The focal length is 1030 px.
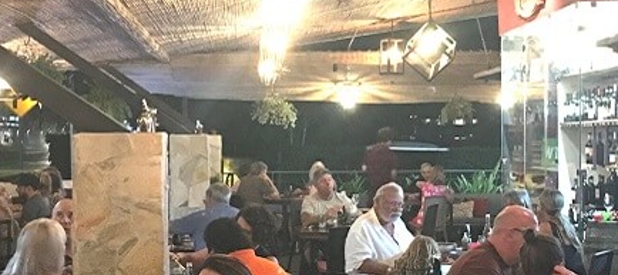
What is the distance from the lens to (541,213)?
699cm

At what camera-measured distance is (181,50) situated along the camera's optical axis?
12.0 metres

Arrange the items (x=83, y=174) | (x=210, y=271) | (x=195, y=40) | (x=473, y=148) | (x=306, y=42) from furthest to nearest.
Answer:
(x=473, y=148)
(x=306, y=42)
(x=195, y=40)
(x=83, y=174)
(x=210, y=271)

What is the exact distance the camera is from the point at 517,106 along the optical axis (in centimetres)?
1013

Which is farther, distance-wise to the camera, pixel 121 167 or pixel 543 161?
pixel 543 161

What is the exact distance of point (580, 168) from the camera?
9.03 meters

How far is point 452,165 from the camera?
18.7 meters

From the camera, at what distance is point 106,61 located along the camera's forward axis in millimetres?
11569

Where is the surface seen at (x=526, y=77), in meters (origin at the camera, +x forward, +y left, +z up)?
(9.85, -2.10, 0.58)

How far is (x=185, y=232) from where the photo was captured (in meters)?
8.99

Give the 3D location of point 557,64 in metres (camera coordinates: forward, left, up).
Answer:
(9.10, -2.22, 0.65)

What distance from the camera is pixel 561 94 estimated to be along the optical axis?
917 cm

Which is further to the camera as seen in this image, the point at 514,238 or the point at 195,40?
the point at 195,40

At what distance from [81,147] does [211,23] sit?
208 inches

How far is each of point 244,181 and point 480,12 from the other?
13.2 feet

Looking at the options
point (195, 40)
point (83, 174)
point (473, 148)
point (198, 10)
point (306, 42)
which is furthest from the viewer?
point (473, 148)

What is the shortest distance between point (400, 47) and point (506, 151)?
206 cm

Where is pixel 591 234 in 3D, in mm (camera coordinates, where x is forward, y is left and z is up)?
(7914, -2195, -752)

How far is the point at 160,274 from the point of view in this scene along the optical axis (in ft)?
14.5

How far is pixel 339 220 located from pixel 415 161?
883cm

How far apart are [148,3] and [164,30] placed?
1926 mm

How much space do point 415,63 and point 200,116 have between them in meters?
9.27
